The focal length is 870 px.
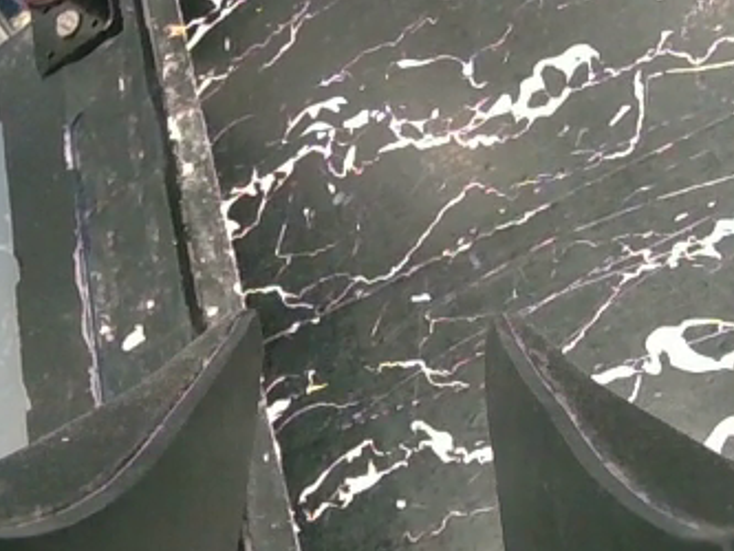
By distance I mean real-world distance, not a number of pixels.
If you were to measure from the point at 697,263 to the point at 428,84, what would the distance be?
0.501 feet

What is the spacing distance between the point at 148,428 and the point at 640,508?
0.169ft

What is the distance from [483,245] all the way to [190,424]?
0.284 metres

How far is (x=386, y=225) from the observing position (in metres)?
0.399

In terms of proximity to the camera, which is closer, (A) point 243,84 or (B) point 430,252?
(B) point 430,252

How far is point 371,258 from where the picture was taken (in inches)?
15.70

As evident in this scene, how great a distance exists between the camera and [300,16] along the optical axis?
0.460 m

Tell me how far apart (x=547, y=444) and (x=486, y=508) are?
25.9 cm

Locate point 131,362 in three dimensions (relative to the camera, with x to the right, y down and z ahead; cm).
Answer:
(-12.5, 4.5, 46.3)

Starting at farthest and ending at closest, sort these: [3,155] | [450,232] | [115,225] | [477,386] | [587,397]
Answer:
[3,155]
[115,225]
[450,232]
[477,386]
[587,397]

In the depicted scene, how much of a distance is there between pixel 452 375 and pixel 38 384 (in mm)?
254

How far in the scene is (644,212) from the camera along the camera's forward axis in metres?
0.339

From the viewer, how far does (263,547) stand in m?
0.393

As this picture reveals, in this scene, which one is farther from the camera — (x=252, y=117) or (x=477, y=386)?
(x=252, y=117)

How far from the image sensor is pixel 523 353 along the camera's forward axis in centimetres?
12.1

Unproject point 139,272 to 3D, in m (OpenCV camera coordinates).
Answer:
(-0.124, -0.002, 0.477)

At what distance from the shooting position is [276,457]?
40.0cm

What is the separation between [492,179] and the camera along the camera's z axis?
37.7cm

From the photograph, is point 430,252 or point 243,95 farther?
point 243,95

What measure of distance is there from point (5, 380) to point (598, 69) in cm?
37.0

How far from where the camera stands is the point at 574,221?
35.3cm

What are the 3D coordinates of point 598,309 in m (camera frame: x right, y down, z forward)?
(0.091, 0.013, 0.339)

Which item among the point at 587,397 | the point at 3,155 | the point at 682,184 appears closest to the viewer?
the point at 587,397
